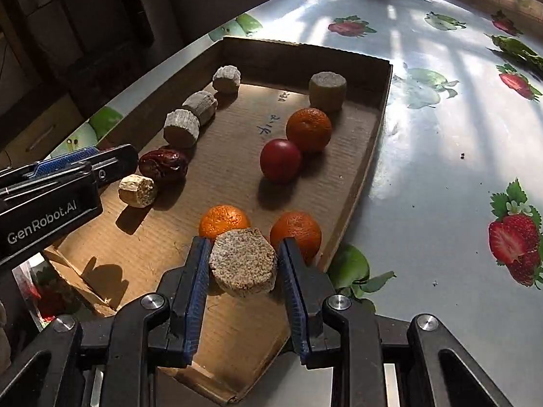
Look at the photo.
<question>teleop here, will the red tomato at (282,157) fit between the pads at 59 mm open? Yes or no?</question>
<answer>yes</answer>
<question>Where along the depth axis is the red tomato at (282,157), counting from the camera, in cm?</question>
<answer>about 20.4 cm</answer>
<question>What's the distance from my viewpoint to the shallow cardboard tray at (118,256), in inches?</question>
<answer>about 8.0 in</answer>
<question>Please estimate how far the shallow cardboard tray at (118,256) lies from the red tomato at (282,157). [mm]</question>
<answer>about 141 mm</answer>
